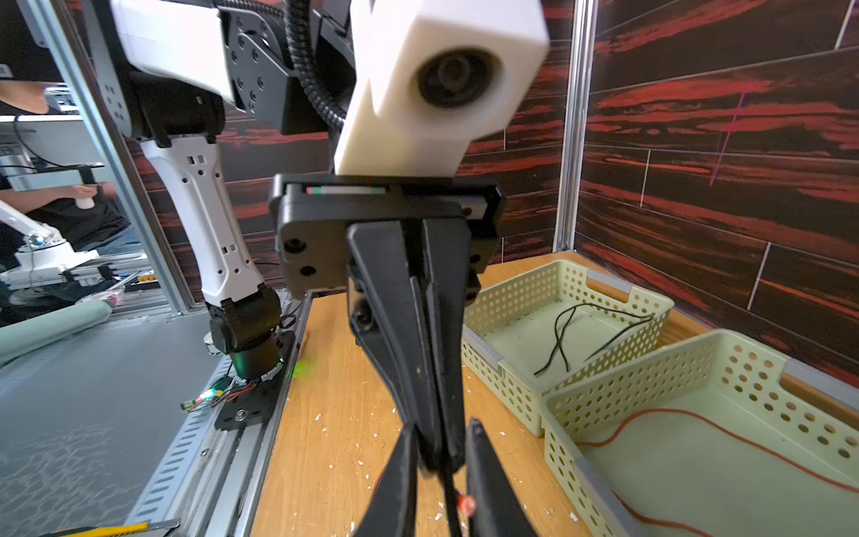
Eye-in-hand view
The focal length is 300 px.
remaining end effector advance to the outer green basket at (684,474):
12.3 centimetres.
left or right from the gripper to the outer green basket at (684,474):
Right.
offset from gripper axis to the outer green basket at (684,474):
Right by 25.9 centimetres, down by 23.7 centimetres.
